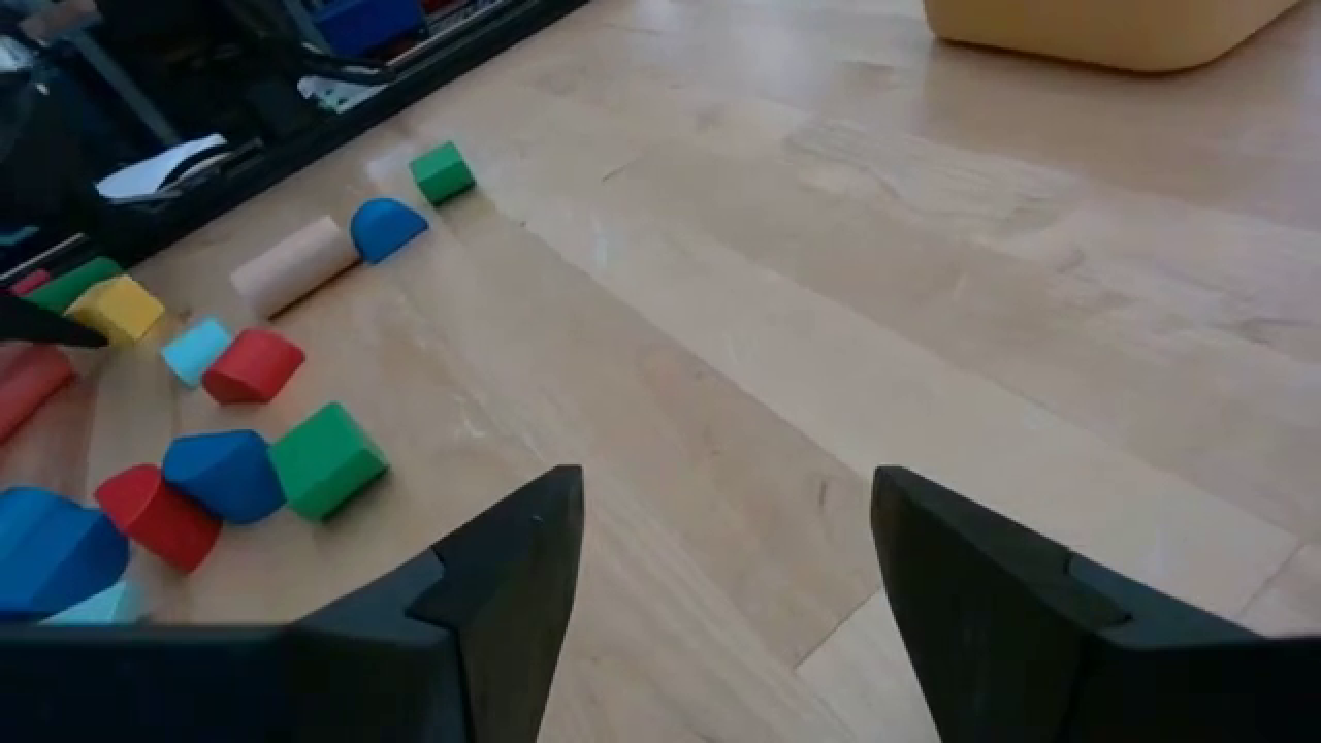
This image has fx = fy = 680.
camera frame is x right, y down, z forward. where is the plain wood cylinder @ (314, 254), in cm? Answer: (-18.7, -6.4, 35.8)
